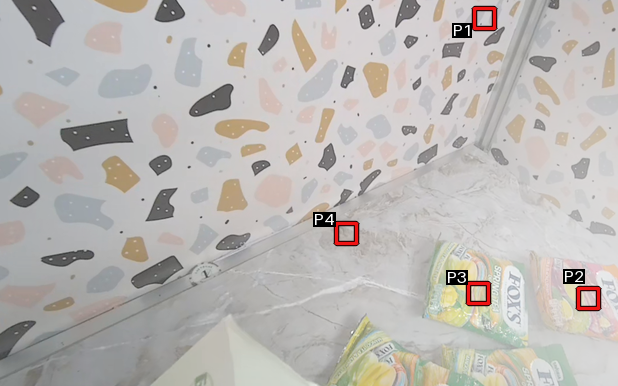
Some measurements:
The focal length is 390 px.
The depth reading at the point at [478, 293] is 19.1 inches.
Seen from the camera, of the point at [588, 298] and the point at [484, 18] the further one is the point at [484, 18].
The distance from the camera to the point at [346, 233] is 23.8 inches.
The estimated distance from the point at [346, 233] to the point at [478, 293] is 8.5 inches.
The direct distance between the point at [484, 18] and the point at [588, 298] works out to 17.4 inches.
